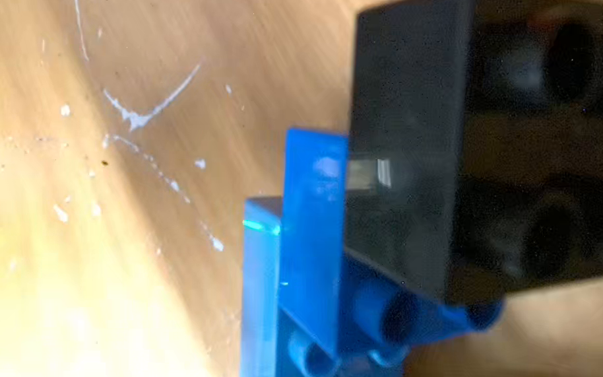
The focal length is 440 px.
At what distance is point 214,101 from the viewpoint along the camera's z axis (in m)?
0.13

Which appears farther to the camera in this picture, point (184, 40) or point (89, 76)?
point (89, 76)

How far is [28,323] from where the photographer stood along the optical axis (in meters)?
0.22

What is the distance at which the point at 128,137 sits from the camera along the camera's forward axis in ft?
0.51

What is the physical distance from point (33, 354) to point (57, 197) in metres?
0.09

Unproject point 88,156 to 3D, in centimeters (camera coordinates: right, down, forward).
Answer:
(-8.8, -1.2, 17.2)

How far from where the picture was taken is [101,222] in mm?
171

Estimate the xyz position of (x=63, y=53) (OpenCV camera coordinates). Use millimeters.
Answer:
(-103, -54, 175)

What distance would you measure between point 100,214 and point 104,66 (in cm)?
5.5

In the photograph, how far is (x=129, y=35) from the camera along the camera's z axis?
150mm

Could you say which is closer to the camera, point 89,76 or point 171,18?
point 171,18

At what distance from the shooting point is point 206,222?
13.8 cm

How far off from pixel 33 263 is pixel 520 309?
0.692 feet

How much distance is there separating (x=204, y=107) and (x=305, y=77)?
0.04 m

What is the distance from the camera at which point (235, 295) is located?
0.14m

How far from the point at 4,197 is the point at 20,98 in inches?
2.14

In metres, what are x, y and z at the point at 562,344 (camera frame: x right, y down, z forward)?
(0.048, 0.027, 0.093)

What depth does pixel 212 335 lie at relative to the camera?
142 mm

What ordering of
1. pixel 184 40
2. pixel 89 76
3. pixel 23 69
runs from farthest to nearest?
pixel 23 69 > pixel 89 76 > pixel 184 40

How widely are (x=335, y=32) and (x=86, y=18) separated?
0.370ft

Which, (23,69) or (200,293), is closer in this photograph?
(200,293)

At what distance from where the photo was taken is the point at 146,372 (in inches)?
6.49

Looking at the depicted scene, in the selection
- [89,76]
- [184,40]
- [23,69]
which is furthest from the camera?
[23,69]
